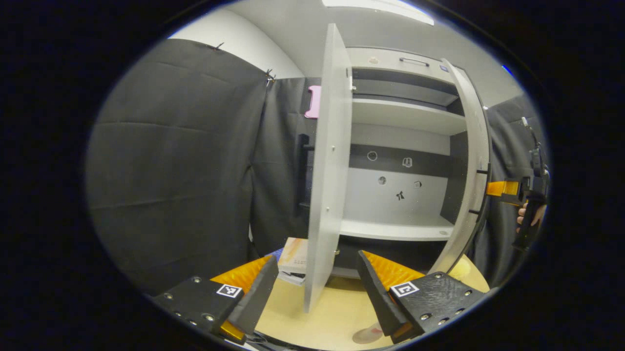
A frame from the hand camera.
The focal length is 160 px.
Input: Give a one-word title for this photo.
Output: Cupboard
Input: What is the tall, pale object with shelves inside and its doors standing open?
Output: An open cabinet
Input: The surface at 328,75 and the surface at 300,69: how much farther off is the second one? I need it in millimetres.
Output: 1798
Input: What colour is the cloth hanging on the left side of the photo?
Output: The cloth on the left is black.
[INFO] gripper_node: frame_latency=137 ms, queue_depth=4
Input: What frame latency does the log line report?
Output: 137 ms
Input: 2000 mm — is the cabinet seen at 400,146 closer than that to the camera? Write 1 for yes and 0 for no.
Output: 1
